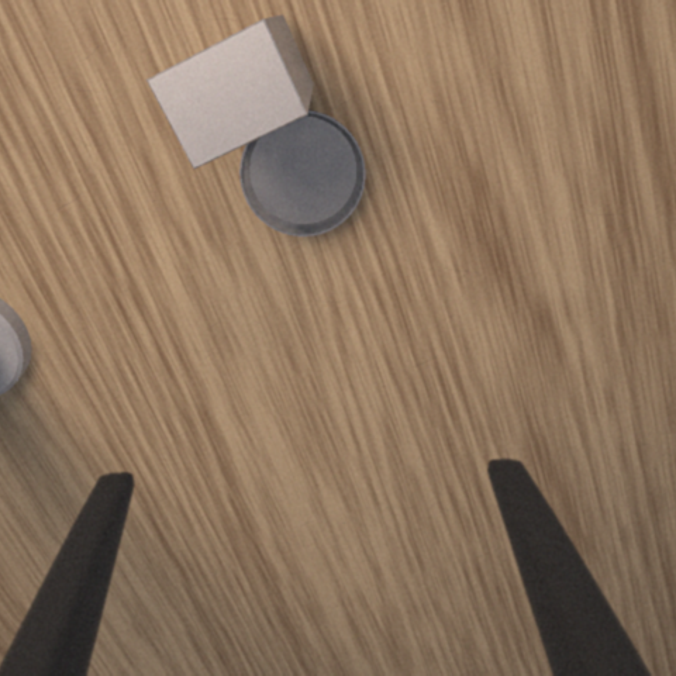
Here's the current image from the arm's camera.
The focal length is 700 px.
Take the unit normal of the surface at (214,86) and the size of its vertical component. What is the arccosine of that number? 0 deg
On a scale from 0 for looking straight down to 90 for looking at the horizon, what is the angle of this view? 25 deg
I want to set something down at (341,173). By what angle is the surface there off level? 0 deg
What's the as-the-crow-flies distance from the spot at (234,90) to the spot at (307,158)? 16 cm
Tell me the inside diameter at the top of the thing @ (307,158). 8 cm
